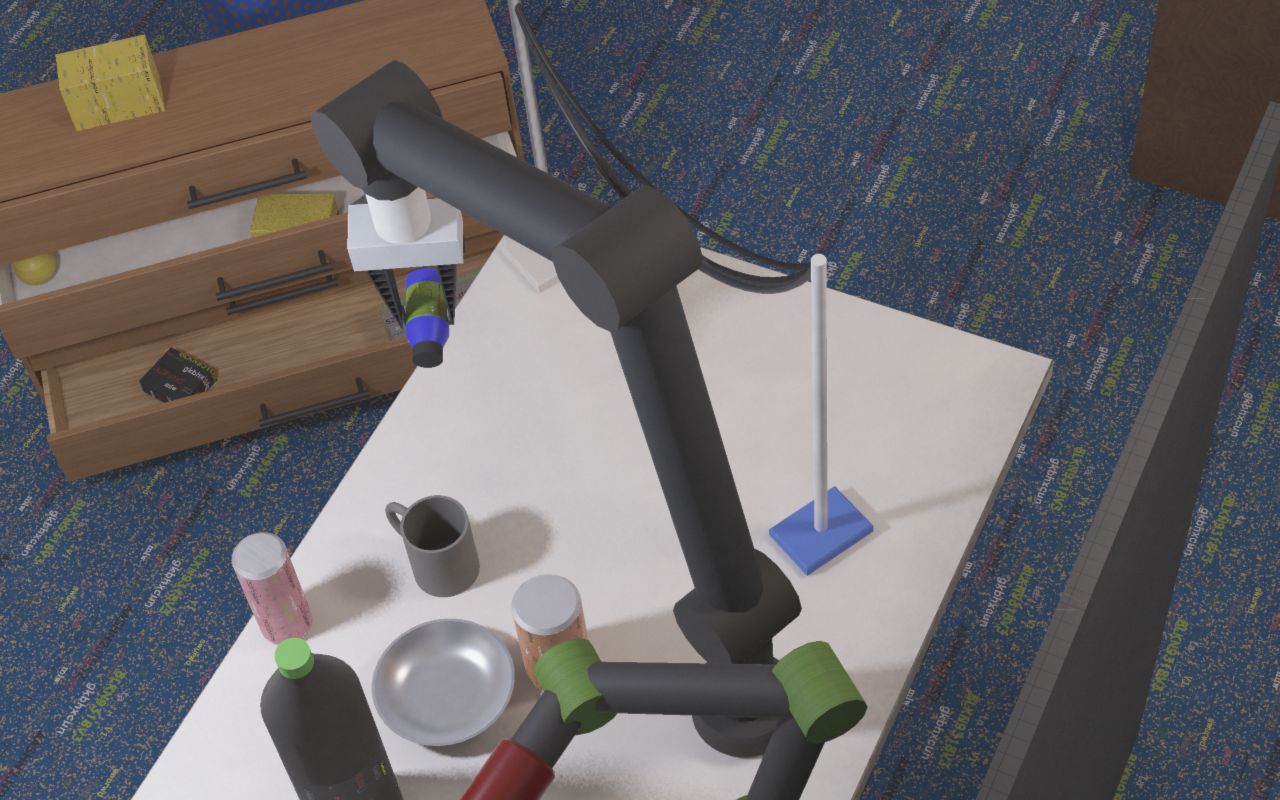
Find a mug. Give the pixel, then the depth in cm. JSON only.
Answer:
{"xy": [437, 544], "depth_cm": 218.4}

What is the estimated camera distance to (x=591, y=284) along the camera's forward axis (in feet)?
5.229

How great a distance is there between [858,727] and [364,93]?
757mm

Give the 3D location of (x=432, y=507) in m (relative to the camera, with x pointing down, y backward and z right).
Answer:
(0.108, -2.134, -0.208)

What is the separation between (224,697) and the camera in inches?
82.70

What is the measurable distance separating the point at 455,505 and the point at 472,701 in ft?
0.640

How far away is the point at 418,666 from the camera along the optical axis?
2099 mm

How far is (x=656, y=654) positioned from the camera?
2.093m

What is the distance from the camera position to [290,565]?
205.3 centimetres

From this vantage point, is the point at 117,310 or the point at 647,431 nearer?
the point at 647,431

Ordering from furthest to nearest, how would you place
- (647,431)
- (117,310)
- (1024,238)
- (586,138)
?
(1024,238) → (117,310) → (586,138) → (647,431)

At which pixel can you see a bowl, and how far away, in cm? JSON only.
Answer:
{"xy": [443, 682], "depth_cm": 208.8}

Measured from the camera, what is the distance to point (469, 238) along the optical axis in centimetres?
306.3

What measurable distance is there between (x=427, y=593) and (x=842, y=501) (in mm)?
430

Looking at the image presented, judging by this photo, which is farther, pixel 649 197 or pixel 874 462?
pixel 874 462

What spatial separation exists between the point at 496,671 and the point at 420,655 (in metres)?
0.080

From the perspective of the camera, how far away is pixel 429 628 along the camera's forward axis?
6.899ft

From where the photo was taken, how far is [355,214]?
6.431 ft

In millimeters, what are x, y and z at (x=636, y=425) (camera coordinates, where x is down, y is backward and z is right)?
(27, -2259, -4)
